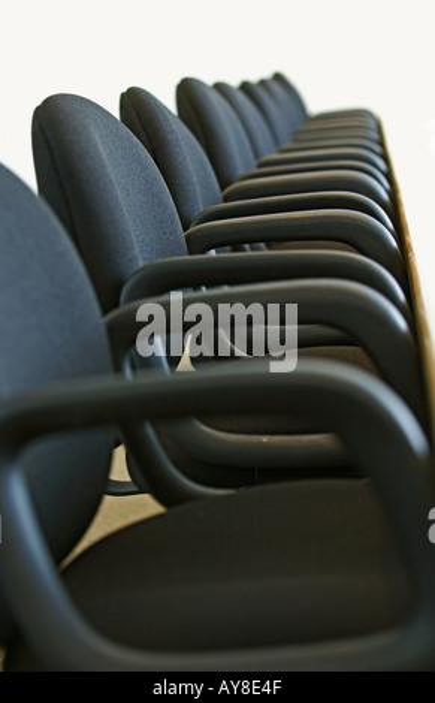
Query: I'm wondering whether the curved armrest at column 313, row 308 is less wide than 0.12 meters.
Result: Yes
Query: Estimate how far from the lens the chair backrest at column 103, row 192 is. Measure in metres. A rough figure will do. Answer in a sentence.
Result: The estimated depth of the chair backrest at column 103, row 192 from the camera is 2.1 meters.
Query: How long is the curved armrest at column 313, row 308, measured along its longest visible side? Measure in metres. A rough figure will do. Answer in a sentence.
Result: The actual length of the curved armrest at column 313, row 308 is close to 0.4 meters.
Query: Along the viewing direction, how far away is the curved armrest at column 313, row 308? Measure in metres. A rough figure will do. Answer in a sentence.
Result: In this image, the depth of the curved armrest at column 313, row 308 is roughly 1.9 meters.
